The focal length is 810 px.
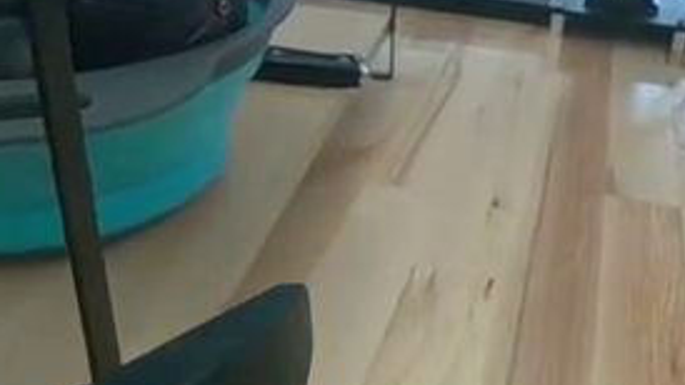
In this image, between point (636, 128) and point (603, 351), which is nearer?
point (603, 351)

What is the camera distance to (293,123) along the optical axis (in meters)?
0.42

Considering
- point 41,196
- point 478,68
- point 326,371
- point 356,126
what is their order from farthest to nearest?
point 478,68, point 356,126, point 326,371, point 41,196

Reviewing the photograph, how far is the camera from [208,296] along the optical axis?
11.68 inches

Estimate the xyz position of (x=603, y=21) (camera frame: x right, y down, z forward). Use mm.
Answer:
(230, -152, 686)

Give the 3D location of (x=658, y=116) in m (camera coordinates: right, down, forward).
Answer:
(0.221, -0.054, 0.540)

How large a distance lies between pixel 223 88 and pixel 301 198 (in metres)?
0.15

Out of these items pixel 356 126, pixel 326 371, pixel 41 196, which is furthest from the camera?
pixel 356 126

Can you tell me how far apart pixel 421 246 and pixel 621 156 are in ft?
0.55

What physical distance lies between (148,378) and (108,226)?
235 mm

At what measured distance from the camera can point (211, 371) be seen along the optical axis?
0.08 meters

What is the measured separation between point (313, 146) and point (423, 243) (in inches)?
2.81

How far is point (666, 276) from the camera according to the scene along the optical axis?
37.5 cm

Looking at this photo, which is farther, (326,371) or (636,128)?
(636,128)

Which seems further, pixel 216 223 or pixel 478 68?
pixel 478 68

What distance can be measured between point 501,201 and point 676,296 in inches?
4.46

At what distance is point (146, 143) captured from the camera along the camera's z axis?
286 millimetres

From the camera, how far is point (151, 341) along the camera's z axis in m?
0.28

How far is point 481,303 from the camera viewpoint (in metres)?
0.36

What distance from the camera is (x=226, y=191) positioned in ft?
1.18

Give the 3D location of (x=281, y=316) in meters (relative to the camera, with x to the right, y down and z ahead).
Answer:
(-0.007, 0.014, 0.097)

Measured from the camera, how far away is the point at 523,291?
0.37 metres

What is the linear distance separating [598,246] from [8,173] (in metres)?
0.26
